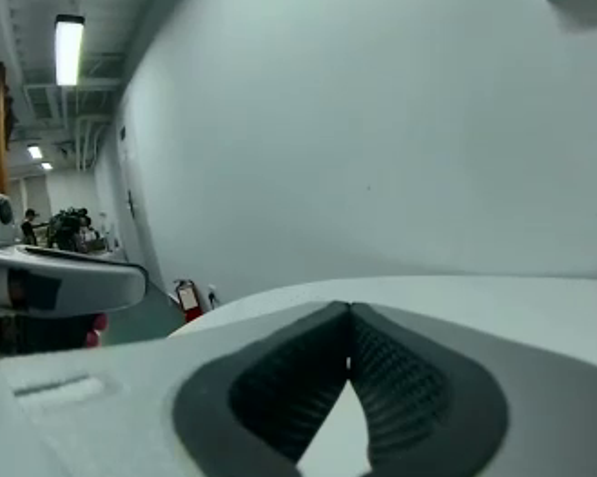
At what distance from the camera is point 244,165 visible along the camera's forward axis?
1076 millimetres

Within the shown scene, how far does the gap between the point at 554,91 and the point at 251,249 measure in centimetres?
115.9

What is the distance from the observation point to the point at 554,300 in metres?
0.37

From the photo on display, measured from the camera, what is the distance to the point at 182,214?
1.79 meters

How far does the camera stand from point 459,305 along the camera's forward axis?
1.548 ft

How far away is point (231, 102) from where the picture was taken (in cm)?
103.1

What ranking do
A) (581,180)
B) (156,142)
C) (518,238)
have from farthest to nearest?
(156,142)
(518,238)
(581,180)

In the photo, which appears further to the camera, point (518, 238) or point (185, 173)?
point (185, 173)

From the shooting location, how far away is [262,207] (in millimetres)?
1064

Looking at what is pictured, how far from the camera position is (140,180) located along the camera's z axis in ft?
8.36

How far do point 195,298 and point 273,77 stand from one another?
1589 mm

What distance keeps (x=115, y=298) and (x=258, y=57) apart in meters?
0.94

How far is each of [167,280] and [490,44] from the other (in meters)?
2.93

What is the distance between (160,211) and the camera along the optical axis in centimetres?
220.4

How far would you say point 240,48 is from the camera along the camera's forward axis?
2.944 ft

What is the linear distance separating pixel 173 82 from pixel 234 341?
184.6 cm

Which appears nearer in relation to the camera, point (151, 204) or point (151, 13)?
point (151, 13)

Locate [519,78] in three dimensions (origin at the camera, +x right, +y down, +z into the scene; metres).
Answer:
(0.403, -0.274, 0.337)

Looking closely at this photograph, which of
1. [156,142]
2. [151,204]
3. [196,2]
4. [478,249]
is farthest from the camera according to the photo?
[151,204]

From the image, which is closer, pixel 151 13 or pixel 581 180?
pixel 581 180

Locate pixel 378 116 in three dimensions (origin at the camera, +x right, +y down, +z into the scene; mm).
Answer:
(188, -287, 587)

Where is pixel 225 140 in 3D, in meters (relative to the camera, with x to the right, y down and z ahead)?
(-0.325, -0.409, 1.132)

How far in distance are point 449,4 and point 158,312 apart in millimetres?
3072
